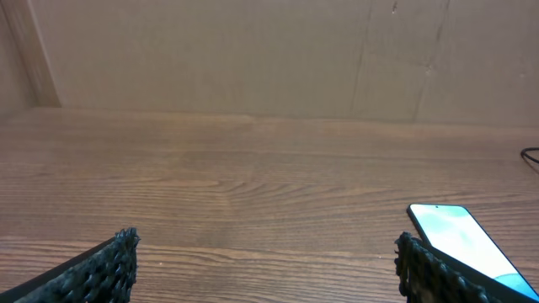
**whats the distance gripper tips -> the phone at x=450, y=230
Answer in metres. Tell me briefly.**
Roughly 0.318 m.

